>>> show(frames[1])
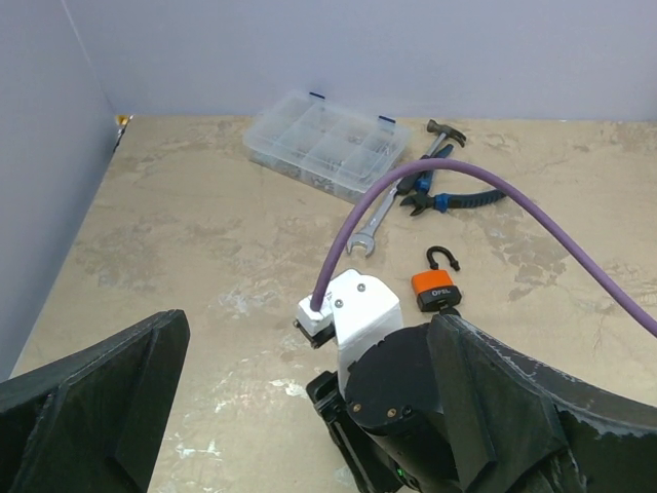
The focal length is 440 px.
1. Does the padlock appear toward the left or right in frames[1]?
right
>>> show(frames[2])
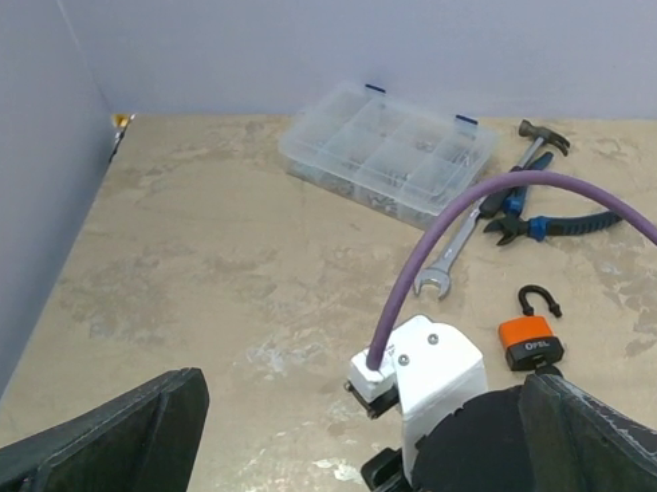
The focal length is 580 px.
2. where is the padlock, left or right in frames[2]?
right
